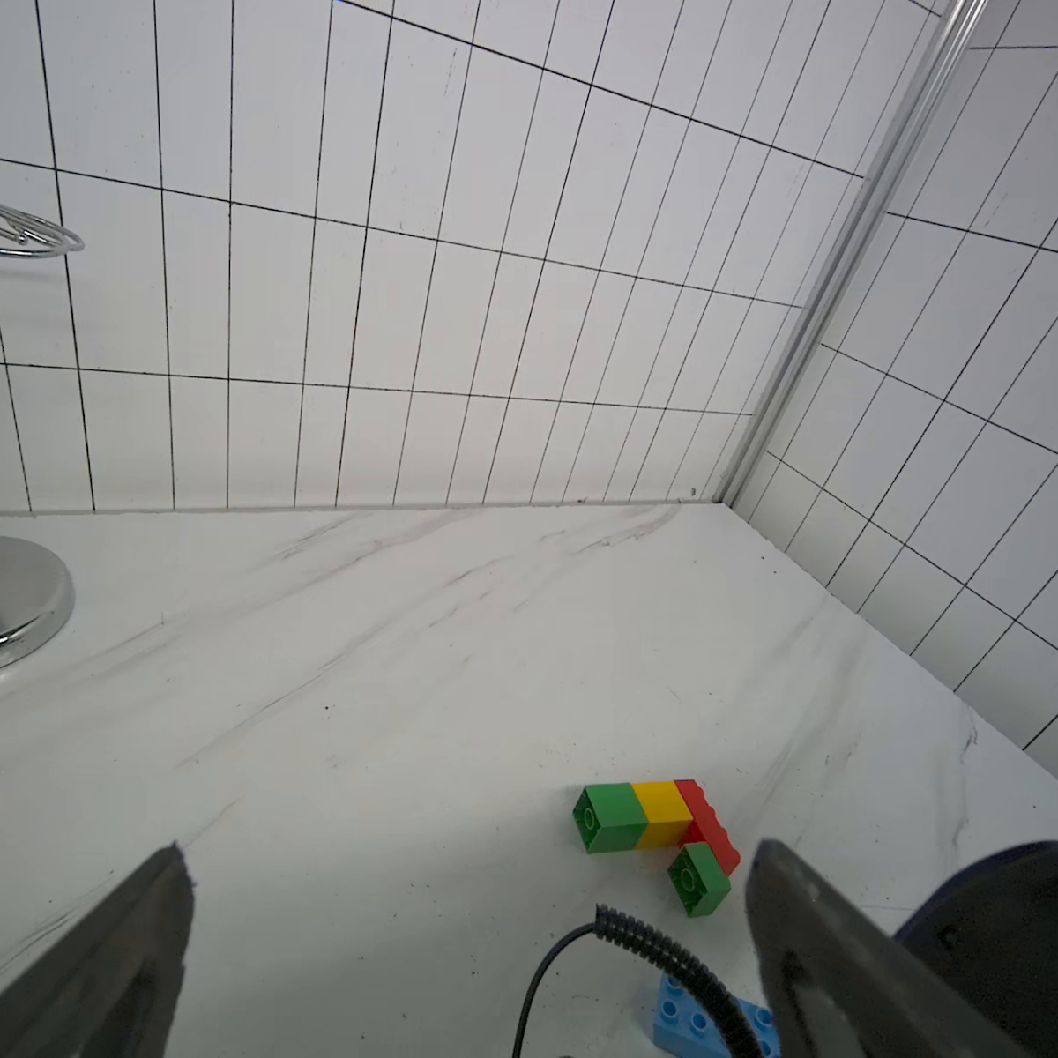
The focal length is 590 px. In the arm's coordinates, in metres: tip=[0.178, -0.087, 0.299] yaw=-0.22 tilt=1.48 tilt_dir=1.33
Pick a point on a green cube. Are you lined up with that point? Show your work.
Green cube: at (697, 879)
Spot straight below the gripper: below the image
Offset right in the image: about 0.237 m
Offset up in the image: about 0.169 m
Image right, in the arm's axes = (cos(yaw), sin(yaw)) = (cos(-0.22), sin(-0.22)) = (0.976, -0.218)
Image up, in the arm's axes = (-sin(yaw), cos(yaw)) = (0.218, 0.976)
Move = offset right * image right + offset up * image up = 0.237 * (0.976, -0.218) + 0.169 * (0.218, 0.976) = (0.268, 0.113) m
New position = tip + move = (0.178, -0.087) + (0.268, 0.113) = (0.446, 0.026) m
Length of the move = sqrt(0.268^2 + 0.113^2) = 0.291 m
Lined up (within 0.02 m)? 0.291 >= 0.02, so no
